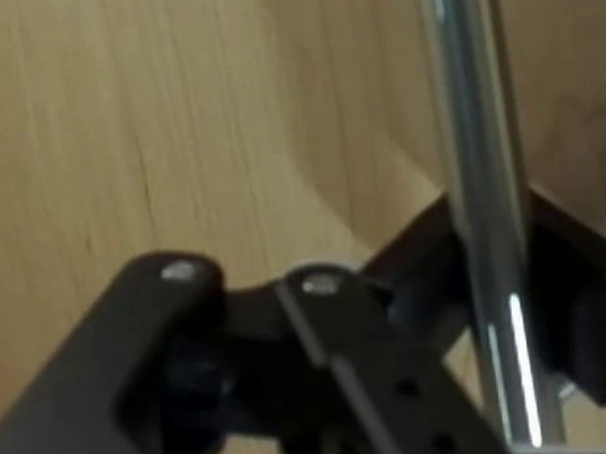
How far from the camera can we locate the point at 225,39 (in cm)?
41.5

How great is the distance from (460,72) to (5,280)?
0.346 meters

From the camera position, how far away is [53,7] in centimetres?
41.2

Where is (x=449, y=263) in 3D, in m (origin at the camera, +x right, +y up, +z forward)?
(0.022, -0.005, 0.148)

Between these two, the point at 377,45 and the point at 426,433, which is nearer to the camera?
the point at 426,433

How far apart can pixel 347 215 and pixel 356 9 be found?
3.60 inches

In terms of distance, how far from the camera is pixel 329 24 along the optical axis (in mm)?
410

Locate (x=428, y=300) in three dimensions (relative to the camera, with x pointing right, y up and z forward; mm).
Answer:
(19, -11, 144)

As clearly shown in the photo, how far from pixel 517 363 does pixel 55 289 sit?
0.332 m

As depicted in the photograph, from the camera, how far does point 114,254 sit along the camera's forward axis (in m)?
0.443

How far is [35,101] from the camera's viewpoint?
1.388ft

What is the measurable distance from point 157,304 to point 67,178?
12.89 inches

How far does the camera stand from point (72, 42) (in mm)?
417

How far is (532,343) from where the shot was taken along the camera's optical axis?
0.483 feet

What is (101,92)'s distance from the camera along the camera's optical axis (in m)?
0.422

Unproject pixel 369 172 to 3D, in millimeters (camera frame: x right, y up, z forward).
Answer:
(30, 25, 426)

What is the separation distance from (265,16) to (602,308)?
302mm

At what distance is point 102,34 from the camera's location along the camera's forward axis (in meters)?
0.416

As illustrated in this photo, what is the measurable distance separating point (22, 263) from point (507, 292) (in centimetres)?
33.6

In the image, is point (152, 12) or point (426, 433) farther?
point (152, 12)
